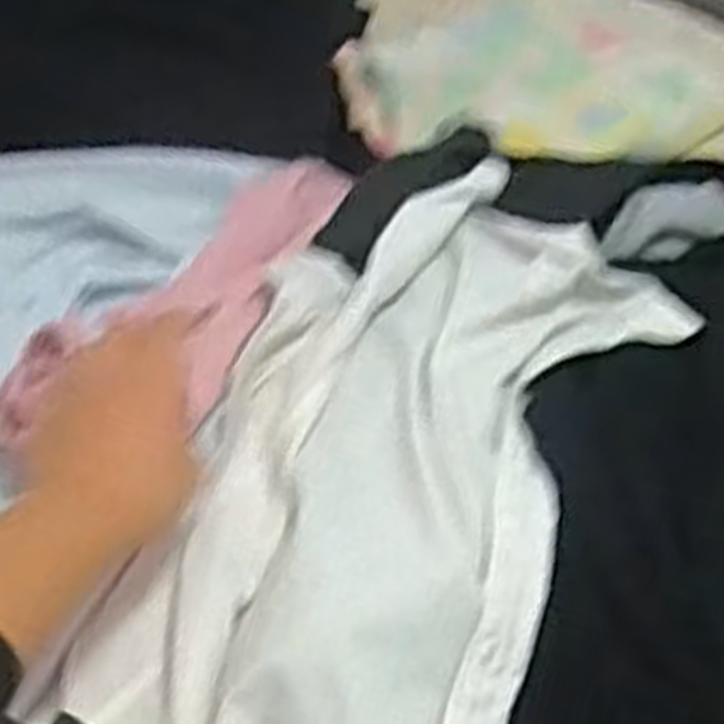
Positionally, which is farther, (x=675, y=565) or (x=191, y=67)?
(x=191, y=67)

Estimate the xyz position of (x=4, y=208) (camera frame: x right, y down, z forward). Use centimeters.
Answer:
(-25.4, -11.0, 87.8)

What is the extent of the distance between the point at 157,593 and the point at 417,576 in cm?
12.5

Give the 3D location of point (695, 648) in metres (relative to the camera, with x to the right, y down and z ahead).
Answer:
(0.140, 0.121, 0.547)

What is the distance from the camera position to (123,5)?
3.353 ft

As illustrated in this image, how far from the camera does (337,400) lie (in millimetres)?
596

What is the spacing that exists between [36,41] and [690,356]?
0.60 m

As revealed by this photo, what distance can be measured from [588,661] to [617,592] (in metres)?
0.03

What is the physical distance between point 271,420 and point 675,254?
243 mm

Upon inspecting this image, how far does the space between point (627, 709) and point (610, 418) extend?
0.13 metres

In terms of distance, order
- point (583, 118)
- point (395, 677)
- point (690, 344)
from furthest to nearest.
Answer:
point (583, 118) → point (690, 344) → point (395, 677)

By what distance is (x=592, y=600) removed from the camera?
21.38 inches

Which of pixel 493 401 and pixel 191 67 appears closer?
pixel 493 401

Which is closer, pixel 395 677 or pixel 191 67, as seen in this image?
pixel 395 677

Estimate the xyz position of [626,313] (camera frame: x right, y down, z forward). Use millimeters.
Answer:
(130, -24, 644)

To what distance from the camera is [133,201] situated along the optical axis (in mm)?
916

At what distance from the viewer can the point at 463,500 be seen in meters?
0.54

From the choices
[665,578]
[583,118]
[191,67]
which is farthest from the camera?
[191,67]

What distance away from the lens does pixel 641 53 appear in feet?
3.41

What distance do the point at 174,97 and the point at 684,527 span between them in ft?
2.07

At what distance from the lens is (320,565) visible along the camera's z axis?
51.3 centimetres

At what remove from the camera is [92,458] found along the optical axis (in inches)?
19.25

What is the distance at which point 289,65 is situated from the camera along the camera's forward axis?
108.4 cm
